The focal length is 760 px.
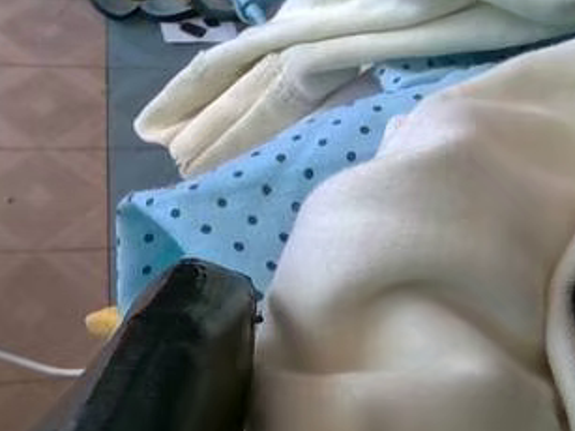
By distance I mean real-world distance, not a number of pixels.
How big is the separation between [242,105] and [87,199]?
2.927 feet

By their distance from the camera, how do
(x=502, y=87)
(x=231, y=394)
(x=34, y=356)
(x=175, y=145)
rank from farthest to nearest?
1. (x=34, y=356)
2. (x=175, y=145)
3. (x=502, y=87)
4. (x=231, y=394)

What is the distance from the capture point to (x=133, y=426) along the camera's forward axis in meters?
0.062

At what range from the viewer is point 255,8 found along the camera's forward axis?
120.6 centimetres

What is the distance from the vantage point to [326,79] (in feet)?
0.577

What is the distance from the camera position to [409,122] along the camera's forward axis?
116mm

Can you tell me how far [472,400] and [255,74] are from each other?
12.9cm

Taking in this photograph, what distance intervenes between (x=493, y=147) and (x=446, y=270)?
0.023m

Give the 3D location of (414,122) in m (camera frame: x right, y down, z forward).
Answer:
(0.019, -0.014, 0.113)

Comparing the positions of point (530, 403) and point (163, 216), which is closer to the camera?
point (530, 403)

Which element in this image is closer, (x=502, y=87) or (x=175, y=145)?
(x=502, y=87)

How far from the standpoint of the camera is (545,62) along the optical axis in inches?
4.80

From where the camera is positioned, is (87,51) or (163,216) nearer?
(163,216)

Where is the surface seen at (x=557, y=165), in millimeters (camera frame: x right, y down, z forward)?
(39, -7, 106)

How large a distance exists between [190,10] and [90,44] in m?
0.176

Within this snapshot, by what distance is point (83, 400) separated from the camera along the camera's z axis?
0.215 ft

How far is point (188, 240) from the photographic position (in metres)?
0.134

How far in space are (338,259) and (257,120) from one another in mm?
102

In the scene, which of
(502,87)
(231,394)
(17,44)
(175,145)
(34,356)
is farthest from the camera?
(17,44)

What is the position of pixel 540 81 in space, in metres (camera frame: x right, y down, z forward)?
(0.041, -0.022, 0.119)

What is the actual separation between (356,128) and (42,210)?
0.953m

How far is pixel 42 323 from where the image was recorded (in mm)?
930

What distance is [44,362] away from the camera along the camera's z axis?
2.953 ft
